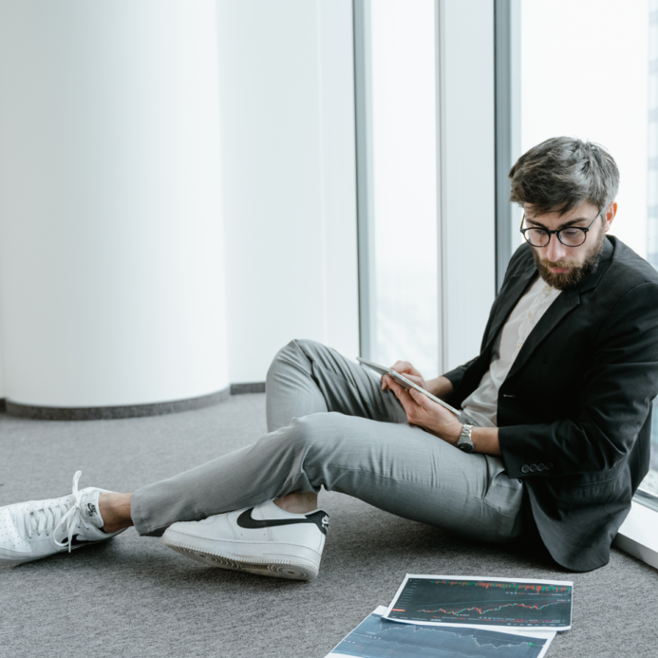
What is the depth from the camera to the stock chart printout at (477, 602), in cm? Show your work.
Edges: (393, 597), (571, 607)
Real size across the line of sight ≈ 32.3 cm
Size in pixels = √((571 - 393)² + (607 - 597)²) = 178 px
Focal length ≈ 770 px
Distance from the camera = focal length × real size / size in pixels = 770 × 32.3 / 178 = 139.7 cm
